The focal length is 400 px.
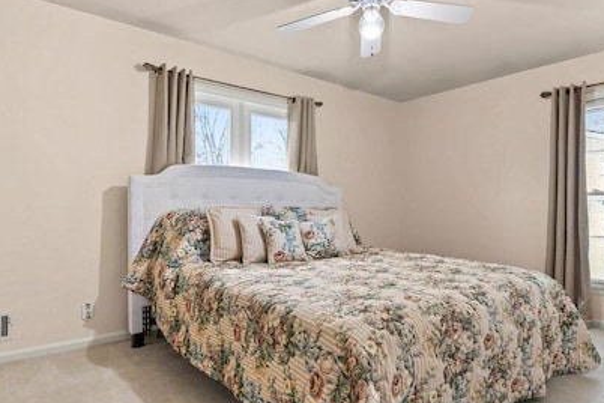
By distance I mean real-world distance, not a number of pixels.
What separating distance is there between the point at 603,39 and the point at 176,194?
147 inches

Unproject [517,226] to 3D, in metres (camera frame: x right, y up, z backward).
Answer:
(2.23, -0.26, -4.07)

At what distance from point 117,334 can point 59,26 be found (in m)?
2.31

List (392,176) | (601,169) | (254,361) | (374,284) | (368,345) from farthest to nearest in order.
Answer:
(392,176) > (601,169) > (374,284) > (254,361) > (368,345)

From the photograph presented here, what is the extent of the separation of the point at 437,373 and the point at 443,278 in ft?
2.13

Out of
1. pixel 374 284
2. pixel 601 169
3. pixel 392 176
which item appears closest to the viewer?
pixel 374 284

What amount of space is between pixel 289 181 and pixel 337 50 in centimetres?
127

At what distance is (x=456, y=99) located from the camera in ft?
15.2

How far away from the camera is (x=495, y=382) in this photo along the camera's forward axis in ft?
6.08

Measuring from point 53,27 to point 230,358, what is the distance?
8.63 ft

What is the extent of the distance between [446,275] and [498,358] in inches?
19.6

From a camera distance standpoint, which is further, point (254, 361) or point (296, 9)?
point (296, 9)

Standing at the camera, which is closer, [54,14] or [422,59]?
[54,14]

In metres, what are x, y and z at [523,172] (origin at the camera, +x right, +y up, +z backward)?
(2.27, 0.30, -4.04)

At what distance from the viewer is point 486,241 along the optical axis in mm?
4344

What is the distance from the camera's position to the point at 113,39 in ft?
10.3

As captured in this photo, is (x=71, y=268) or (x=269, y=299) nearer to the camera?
(x=269, y=299)

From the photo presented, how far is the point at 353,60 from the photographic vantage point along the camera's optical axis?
12.7 feet

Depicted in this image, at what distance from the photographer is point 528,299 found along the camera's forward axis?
211cm

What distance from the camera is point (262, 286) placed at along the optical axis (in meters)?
2.01

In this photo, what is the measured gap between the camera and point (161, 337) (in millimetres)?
3206

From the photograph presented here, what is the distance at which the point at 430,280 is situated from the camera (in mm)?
2119

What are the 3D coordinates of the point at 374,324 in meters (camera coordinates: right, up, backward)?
(0.27, -0.46, -1.48)
